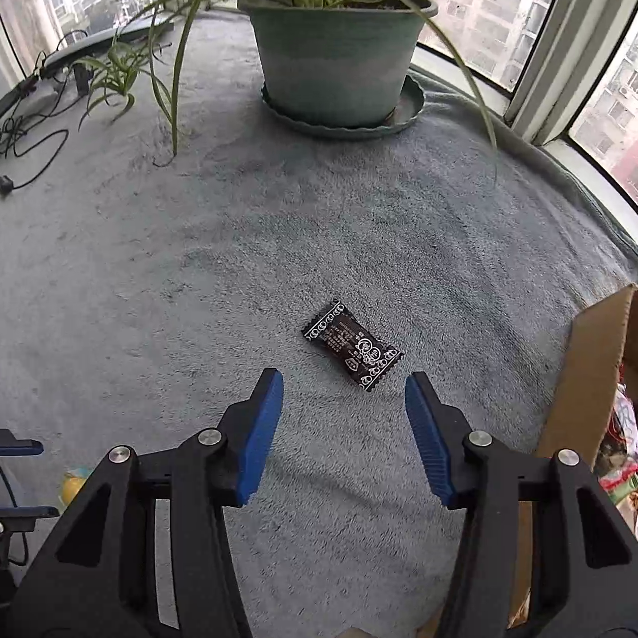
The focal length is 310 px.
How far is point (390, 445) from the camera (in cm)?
15.3
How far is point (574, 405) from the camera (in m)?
0.13
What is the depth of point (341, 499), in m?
0.14
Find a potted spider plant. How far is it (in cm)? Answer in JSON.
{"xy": [339, 54], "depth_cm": 16.2}
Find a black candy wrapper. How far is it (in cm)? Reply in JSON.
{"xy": [352, 351], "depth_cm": 16.2}
